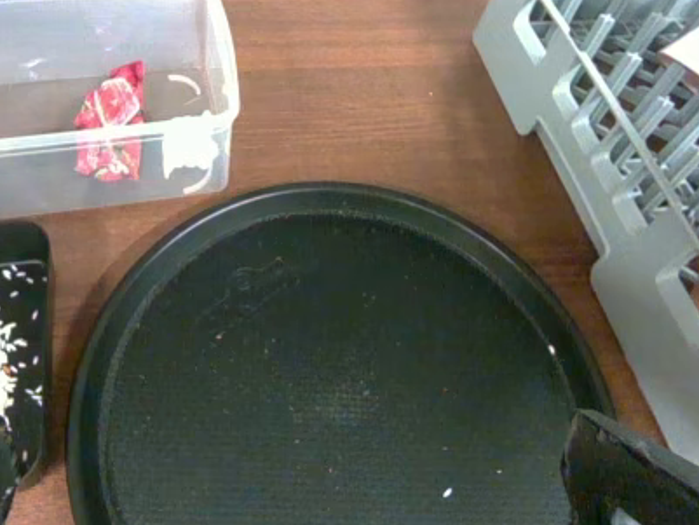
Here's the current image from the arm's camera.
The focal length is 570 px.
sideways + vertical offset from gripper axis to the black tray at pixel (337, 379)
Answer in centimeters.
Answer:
right 3.0, then down 18.8
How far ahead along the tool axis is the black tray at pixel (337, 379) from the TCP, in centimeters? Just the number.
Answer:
24.5
